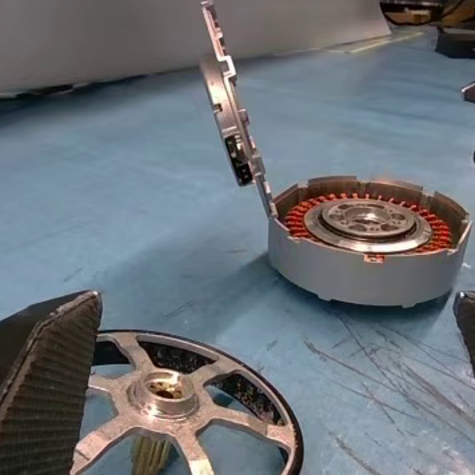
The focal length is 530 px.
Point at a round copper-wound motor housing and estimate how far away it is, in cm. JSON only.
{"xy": [399, 262], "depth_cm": 21.3}
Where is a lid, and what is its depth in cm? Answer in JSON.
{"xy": [218, 68], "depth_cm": 19.9}
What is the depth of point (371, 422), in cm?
17.8
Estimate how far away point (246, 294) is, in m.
0.246
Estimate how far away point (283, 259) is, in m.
0.238
